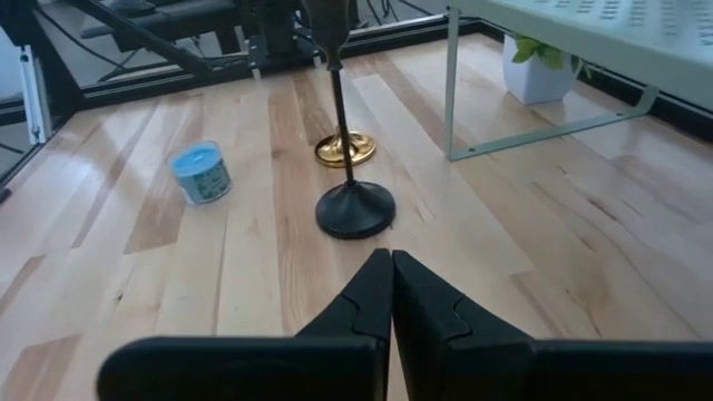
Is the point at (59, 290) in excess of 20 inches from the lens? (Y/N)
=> N
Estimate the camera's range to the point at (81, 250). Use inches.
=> 12.4 inches
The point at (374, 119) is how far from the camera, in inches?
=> 17.5 inches
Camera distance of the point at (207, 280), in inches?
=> 10.7 inches
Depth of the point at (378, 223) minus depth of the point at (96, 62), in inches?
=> -14.0 inches
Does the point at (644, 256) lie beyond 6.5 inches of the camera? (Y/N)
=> Y
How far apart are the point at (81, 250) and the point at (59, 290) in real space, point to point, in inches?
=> 1.8 inches
